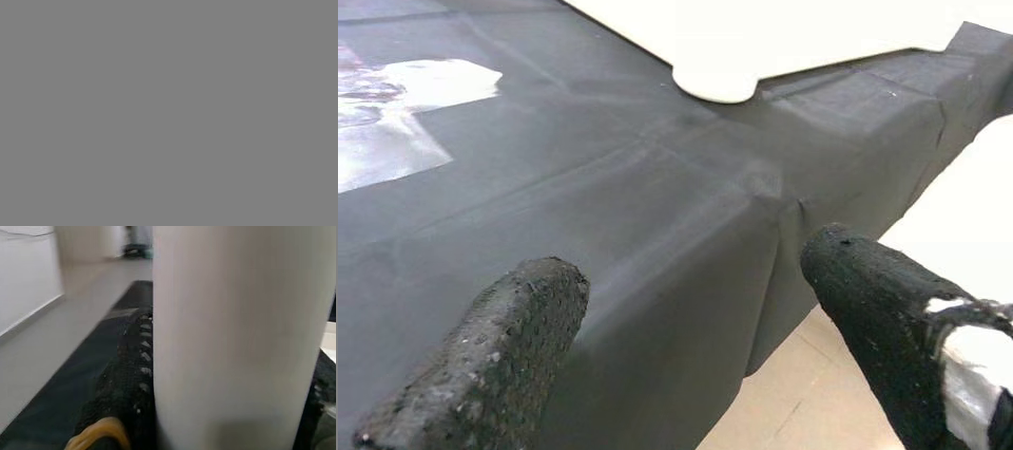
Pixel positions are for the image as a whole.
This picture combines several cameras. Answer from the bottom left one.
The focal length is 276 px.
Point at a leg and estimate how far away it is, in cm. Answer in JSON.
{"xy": [252, 295], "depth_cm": 5.0}
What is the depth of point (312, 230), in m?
0.051
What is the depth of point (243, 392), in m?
0.052
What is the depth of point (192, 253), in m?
0.052
